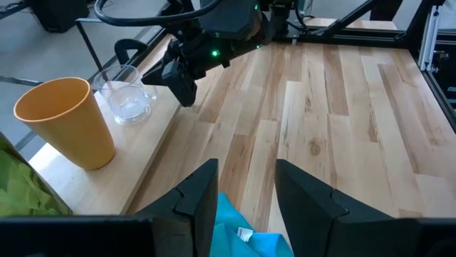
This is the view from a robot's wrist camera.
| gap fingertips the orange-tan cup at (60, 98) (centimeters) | 32.7 |
